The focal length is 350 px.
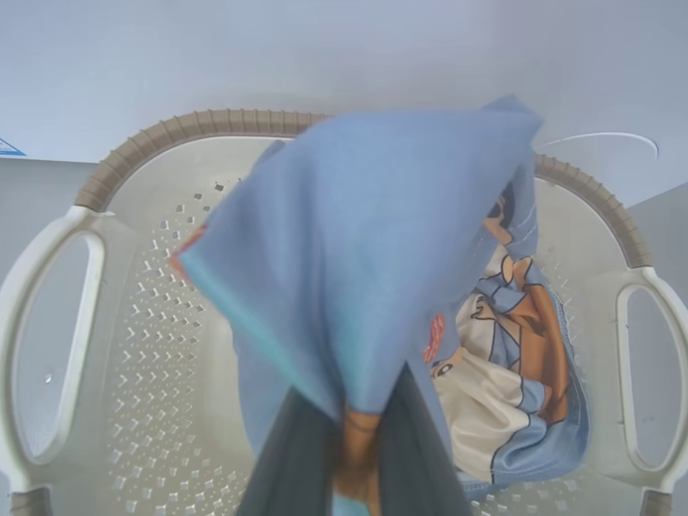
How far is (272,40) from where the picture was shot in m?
0.16

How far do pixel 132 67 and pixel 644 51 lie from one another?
0.785ft

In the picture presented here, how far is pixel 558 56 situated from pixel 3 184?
0.41 meters

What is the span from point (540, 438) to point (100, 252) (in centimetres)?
24.8

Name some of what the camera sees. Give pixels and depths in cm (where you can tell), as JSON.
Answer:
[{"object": "clothes", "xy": [365, 243]}, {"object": "basket", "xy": [142, 307], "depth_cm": 19.9}]

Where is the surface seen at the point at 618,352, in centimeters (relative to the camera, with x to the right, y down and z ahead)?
(15.4, 5.3, 18.3)

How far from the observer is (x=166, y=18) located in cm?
15.1

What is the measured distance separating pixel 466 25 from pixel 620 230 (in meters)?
0.13

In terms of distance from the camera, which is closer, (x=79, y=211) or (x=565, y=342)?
(x=79, y=211)

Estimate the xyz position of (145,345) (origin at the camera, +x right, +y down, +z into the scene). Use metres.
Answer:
(-0.112, 0.050, 0.201)

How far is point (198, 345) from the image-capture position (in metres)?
0.25

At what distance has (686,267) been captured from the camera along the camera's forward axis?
0.33 metres

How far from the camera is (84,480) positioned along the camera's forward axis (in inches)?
6.18

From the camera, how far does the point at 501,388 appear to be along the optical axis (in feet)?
0.62

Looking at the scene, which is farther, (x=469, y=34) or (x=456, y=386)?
(x=456, y=386)

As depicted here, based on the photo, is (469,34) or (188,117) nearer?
(469,34)

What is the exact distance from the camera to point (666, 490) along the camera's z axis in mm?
150

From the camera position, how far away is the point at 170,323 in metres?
0.22
